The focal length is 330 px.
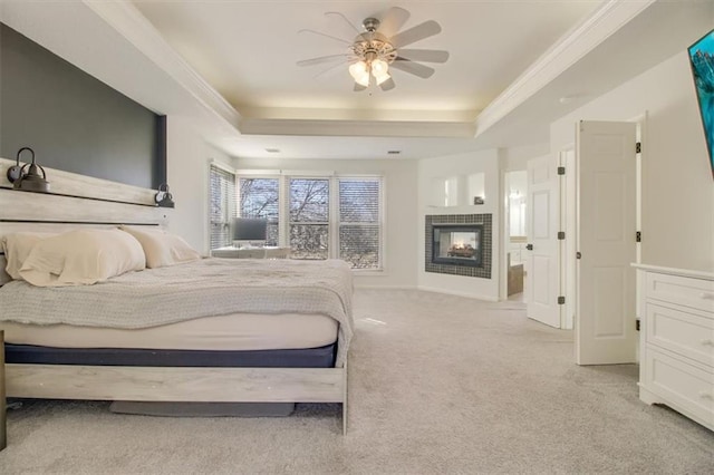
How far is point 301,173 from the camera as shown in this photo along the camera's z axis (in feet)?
19.7

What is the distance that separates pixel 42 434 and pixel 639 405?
3408 mm

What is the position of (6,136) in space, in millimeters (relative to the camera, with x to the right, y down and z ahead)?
(-2251, -648, 2098)

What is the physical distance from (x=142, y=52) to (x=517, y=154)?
493 centimetres

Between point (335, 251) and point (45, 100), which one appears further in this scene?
point (335, 251)

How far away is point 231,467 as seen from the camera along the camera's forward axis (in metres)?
1.49

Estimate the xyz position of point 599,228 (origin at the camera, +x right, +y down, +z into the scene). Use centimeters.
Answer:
(199, -8, 269)

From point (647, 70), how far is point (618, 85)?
0.29 m

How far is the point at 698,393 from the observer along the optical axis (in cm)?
173

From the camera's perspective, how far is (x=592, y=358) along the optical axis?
8.72 feet

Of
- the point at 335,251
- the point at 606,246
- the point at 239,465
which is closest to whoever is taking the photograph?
the point at 239,465

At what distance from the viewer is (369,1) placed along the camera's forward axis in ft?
7.80

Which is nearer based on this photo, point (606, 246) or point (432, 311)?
point (606, 246)

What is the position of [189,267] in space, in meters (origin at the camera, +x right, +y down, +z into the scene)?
(-1.45, 0.25, 2.82)

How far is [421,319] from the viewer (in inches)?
157

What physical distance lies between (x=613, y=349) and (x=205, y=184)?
5.02 metres

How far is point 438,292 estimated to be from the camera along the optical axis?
5.72m

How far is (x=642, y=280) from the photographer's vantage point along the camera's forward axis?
2.09 meters

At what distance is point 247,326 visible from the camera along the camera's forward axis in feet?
5.77

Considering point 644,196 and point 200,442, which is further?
point 644,196

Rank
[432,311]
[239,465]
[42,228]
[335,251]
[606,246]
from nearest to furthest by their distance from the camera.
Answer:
[239,465], [42,228], [606,246], [432,311], [335,251]

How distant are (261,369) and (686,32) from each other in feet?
11.2

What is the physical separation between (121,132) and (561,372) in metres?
4.39
